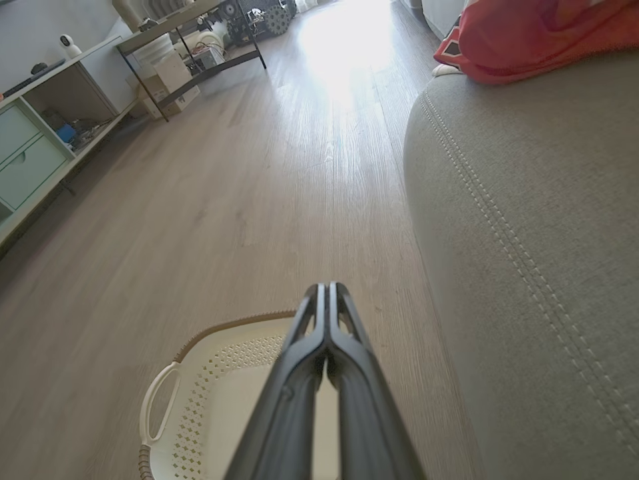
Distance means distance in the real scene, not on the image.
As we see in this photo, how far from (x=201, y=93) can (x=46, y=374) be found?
2.174 metres

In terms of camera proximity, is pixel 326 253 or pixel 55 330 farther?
pixel 55 330

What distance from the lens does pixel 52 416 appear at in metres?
0.743

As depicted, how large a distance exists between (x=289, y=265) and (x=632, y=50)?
66.2 cm

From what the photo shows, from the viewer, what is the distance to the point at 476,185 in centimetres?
26.9

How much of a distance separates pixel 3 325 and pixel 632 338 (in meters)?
1.620

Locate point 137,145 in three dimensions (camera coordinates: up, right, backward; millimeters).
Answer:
(605, -1162, -2101)

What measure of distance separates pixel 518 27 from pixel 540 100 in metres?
0.059

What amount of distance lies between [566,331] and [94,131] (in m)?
2.370

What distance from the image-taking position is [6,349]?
102.6 centimetres

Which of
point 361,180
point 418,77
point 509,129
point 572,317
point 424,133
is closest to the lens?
point 572,317

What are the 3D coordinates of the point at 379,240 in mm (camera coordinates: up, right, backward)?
(-2, 132, -732)

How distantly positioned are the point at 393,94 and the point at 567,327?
1.214m

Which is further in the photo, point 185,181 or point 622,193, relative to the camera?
point 185,181

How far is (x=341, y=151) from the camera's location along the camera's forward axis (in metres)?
1.077

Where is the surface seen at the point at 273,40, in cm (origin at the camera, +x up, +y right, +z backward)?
(176.6, -41.1, -290.1)

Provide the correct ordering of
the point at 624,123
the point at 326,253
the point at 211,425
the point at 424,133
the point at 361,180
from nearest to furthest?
the point at 624,123, the point at 424,133, the point at 211,425, the point at 326,253, the point at 361,180

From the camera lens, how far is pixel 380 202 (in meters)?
0.821

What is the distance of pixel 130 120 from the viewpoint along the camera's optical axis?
2.579 m

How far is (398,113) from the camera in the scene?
1.114 metres

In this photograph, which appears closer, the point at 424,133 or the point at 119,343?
the point at 424,133

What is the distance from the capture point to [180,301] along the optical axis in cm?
85.0

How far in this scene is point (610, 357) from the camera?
0.159m
